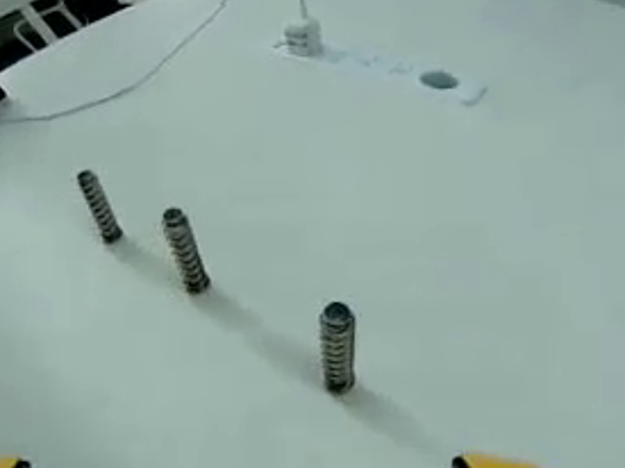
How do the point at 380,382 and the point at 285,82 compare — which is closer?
the point at 380,382

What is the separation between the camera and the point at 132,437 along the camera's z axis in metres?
0.213

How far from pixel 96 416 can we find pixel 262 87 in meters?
0.367

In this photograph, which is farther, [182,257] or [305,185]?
[305,185]

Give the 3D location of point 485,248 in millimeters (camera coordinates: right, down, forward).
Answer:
(111, 9, 293)

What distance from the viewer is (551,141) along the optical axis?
0.375 m

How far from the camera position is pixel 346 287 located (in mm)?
279

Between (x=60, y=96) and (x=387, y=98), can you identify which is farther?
(x=60, y=96)

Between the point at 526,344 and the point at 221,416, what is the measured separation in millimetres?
166

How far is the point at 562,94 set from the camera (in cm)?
43.9

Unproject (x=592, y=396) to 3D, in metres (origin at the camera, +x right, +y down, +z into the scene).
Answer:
(0.150, 0.083, 0.211)

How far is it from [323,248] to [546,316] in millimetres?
144

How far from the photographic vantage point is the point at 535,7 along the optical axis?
0.661m

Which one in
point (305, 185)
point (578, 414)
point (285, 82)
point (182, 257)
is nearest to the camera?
point (578, 414)

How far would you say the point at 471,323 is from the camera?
0.830 ft

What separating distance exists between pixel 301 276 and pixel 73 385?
0.489 feet

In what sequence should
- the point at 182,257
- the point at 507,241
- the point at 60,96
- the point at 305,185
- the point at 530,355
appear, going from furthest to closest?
1. the point at 60,96
2. the point at 305,185
3. the point at 507,241
4. the point at 182,257
5. the point at 530,355

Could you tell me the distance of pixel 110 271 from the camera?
301 millimetres

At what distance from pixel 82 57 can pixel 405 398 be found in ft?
2.216

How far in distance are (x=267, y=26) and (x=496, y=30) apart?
31.9 cm

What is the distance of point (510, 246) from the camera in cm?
29.2

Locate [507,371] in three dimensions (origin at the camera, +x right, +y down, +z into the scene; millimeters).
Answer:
(104, 70, 228)

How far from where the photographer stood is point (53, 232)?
337 millimetres
